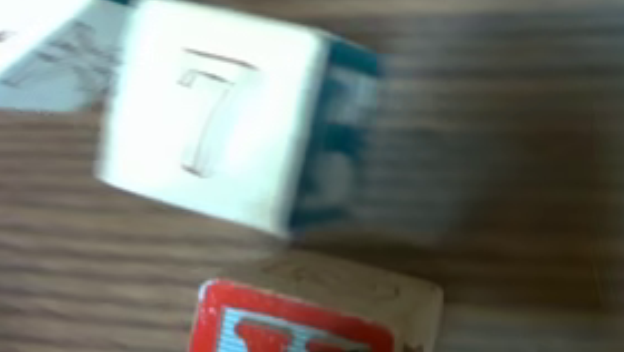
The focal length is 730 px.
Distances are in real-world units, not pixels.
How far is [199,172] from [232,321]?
0.02 m

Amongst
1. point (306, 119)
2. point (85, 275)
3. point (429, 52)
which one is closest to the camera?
point (306, 119)

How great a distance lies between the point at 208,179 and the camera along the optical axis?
0.11 meters

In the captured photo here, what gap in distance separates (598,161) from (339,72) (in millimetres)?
46

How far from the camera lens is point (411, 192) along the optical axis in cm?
12.7

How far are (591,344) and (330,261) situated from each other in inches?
1.82

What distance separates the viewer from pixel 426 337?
118mm

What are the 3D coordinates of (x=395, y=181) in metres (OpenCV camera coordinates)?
(0.015, 0.001, 0.128)

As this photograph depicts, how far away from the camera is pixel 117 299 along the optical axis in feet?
0.49

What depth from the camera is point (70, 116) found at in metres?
0.15

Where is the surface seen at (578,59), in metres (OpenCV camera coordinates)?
(0.045, -0.020, 0.115)

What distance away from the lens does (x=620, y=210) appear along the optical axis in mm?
114

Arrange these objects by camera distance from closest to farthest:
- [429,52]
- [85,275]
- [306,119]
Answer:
[306,119], [429,52], [85,275]

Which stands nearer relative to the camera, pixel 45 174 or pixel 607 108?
pixel 607 108

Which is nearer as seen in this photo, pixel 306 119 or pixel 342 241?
pixel 306 119

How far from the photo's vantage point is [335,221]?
133 millimetres

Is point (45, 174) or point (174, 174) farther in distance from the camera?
point (45, 174)

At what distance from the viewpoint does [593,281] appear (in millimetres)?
116

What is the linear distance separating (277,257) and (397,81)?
0.04 m

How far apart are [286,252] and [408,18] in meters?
0.05

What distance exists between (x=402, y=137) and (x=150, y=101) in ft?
0.14

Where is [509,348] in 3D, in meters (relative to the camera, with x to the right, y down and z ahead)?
(0.034, 0.030, 0.122)

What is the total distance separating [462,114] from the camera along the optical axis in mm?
123
